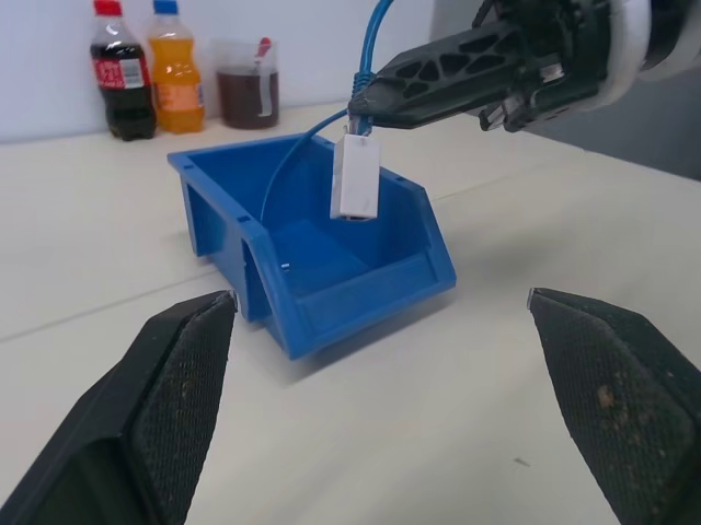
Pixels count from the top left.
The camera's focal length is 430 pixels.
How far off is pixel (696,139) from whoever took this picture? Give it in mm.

Roughly 816 mm from the viewpoint.

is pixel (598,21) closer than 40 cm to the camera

yes

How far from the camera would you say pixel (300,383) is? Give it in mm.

Close to 238 mm.

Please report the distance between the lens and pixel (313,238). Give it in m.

The camera is 0.354 m from pixel (313,238).

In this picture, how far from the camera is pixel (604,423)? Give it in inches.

I'd estimate 2.9 in.

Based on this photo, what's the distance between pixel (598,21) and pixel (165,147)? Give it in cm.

Estimated: 52.0 cm.

